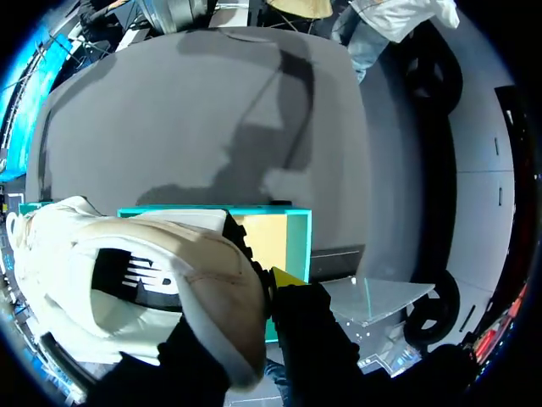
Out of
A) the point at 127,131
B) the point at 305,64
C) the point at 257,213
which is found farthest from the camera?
the point at 305,64

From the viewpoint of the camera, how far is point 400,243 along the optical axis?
1.465 metres

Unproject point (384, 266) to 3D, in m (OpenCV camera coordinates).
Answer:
(1.209, 0.646, 1.444)

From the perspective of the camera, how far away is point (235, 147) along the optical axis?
42.4 cm

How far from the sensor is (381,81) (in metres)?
1.389

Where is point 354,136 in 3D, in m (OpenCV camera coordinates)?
(0.270, -0.201, 0.473)

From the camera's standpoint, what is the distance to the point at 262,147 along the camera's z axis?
434mm

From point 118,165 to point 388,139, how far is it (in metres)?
2.005

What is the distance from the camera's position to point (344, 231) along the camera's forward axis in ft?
1.580

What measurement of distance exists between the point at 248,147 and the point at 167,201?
247 millimetres

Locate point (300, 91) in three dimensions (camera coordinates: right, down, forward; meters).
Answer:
(0.099, -0.320, 0.440)

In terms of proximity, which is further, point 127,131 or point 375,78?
point 375,78

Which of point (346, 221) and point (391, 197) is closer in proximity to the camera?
point (346, 221)

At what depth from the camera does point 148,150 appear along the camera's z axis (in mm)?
388

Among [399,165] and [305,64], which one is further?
[399,165]

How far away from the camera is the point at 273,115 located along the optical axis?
1.423ft

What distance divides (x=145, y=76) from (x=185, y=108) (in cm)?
22.4

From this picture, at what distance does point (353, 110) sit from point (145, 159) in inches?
24.90

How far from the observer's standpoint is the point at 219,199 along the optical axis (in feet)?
1.393

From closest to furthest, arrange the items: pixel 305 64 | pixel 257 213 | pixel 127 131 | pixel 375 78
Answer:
pixel 257 213
pixel 127 131
pixel 305 64
pixel 375 78

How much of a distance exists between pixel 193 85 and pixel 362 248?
70.5 centimetres

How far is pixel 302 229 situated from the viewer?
34.2cm

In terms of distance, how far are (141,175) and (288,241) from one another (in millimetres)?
421
